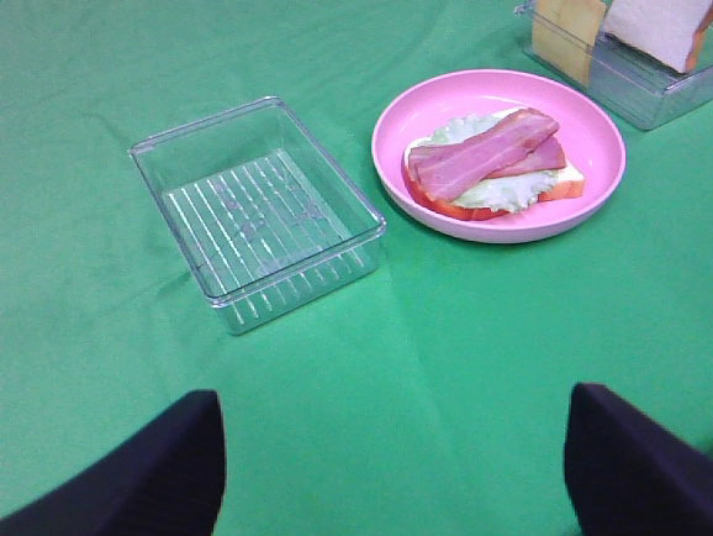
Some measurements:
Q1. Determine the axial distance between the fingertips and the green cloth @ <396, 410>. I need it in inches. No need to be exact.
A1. around 9 in

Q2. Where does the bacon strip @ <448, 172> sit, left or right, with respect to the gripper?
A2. right

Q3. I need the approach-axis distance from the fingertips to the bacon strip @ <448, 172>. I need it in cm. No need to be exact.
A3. around 39 cm

